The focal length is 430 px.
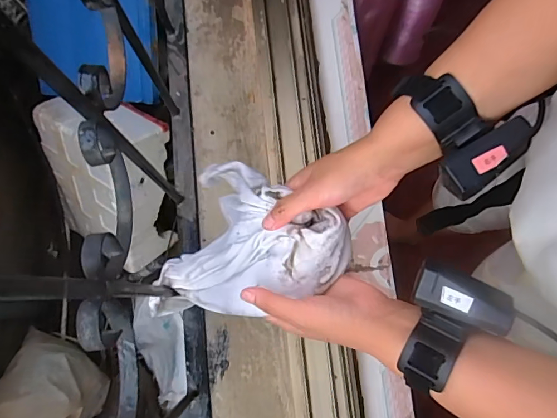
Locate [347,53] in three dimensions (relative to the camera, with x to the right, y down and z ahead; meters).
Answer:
(0.104, -0.232, 0.639)

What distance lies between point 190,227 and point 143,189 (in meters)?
1.143

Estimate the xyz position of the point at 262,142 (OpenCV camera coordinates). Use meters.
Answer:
(-0.023, -0.094, 0.607)

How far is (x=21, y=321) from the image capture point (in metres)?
1.822

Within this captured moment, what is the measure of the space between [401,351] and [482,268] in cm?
38.8

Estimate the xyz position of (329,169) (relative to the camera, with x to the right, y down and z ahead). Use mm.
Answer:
(42, -32, 352)

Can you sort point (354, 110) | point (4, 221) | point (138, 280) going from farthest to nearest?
point (138, 280) → point (4, 221) → point (354, 110)

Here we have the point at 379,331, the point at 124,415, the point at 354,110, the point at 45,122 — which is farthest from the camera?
the point at 45,122

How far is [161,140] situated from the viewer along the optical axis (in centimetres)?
159.5

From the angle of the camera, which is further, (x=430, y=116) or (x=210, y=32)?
(x=210, y=32)

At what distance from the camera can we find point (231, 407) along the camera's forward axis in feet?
1.775

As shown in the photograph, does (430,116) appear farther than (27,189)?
No

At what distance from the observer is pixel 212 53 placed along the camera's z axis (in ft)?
2.089

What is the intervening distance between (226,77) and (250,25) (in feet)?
0.298

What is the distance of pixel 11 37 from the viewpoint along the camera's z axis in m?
1.624

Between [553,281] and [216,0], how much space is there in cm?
59.5

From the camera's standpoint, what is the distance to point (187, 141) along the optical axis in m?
0.601

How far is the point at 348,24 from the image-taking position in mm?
645

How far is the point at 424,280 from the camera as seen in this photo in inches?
12.43

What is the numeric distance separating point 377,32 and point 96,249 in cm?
88.3

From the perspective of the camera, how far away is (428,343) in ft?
1.031

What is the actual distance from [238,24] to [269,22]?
0.057 metres

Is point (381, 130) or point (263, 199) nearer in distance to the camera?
point (381, 130)
